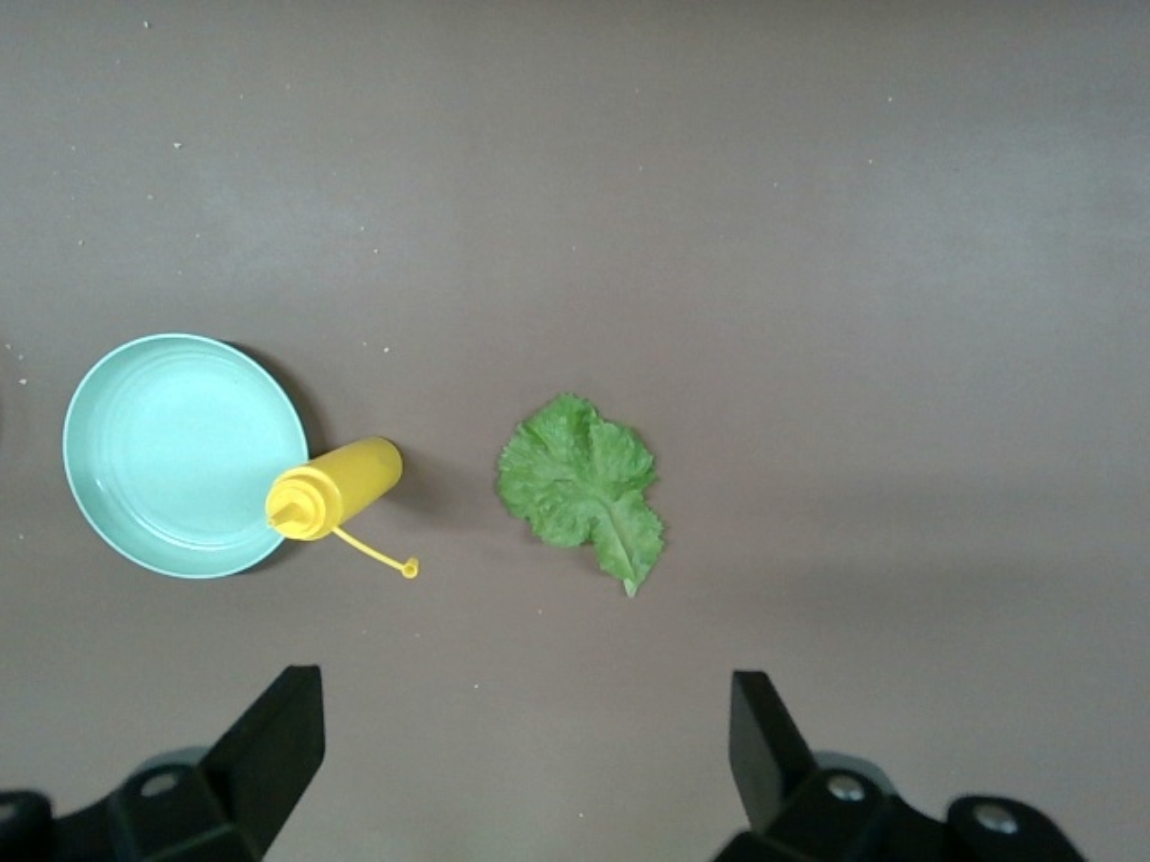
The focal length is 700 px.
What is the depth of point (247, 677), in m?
0.60
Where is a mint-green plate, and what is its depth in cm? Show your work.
Pixel: (182, 451)
Edge pixels: (145, 569), (216, 341)
Apparent span = sqrt((216 - 145)^2 + (569 - 341)^2) = 239 px
Real span ≈ 19.9 cm
Distance from the camera = focal length * real span / apparent span = 700 * 19.9 / 239 = 58.3 cm
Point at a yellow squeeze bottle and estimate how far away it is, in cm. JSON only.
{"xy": [333, 489], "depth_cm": 42.5}
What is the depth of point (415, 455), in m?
0.57
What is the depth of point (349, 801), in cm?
61.7
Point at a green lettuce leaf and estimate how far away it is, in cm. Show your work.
Pixel: (579, 485)
Edge pixels: (513, 436), (664, 536)
Apparent span = sqrt((664 - 513)^2 + (536 - 436)^2) = 181 px
Real span ≈ 14.6 cm
Distance from the camera = focal length * real span / apparent span = 700 * 14.6 / 181 = 56.5 cm
